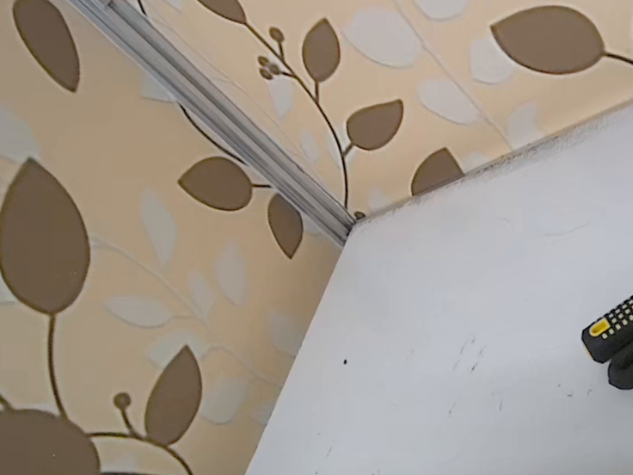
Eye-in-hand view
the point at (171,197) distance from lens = 0.815 m
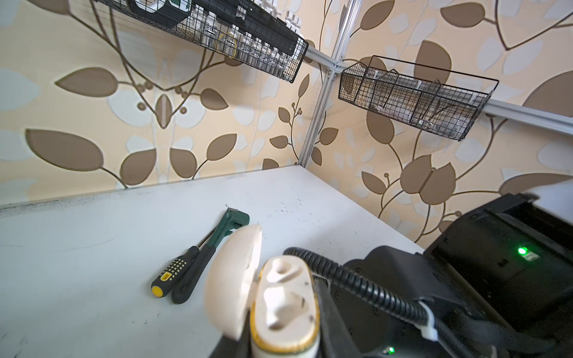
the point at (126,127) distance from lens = 0.444 m
